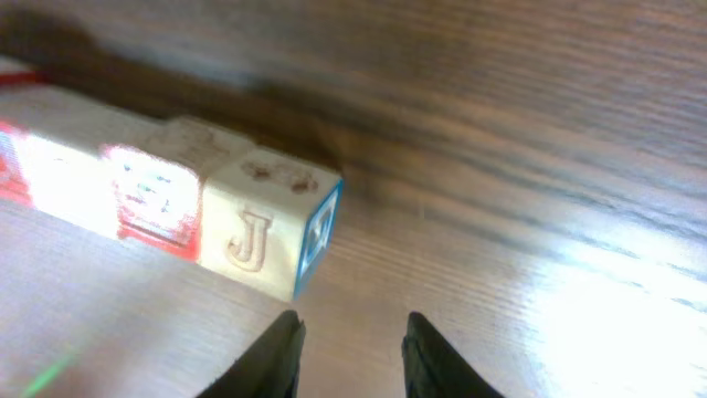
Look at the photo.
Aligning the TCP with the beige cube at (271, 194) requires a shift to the left.
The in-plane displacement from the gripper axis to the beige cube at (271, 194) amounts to 2.1 cm to the left and 3.3 cm up.
